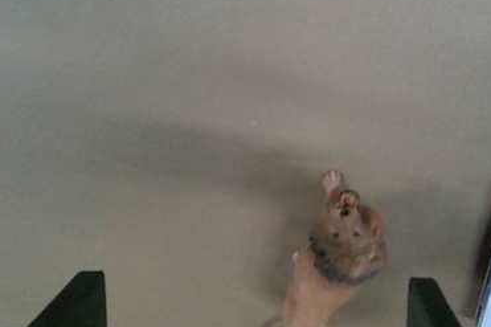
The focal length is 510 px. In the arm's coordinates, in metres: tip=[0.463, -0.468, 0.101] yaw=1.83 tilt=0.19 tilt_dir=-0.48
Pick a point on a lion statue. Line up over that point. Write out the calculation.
Lion statue: at (332, 270)
Going straight down, the gripper lands at: (297, 183)
Offset right in the image ≈ 0.022 m
Offset up in the image ≈ -0.012 m
Image right, in the arm's axes = (cos(yaw), sin(yaw)) = (cos(1.83), sin(1.83)) = (-0.256, 0.967)
Image up, in the arm's axes = (-sin(yaw), cos(yaw)) = (-0.967, -0.256)
Move = offset right × image right + offset up × image up = 0.022 × (-0.256, 0.967) + (-0.012) × (-0.967, -0.256) = (0.006, 0.024) m
Goal = tip + move = (0.463, -0.468) + (0.006, 0.024) = (0.469, -0.444) m
Length of the move = √(0.006² + 0.024²) = 0.025 m
Lined up before moving (within 0.02 m)? 0.025 ≥ 0.02, so no
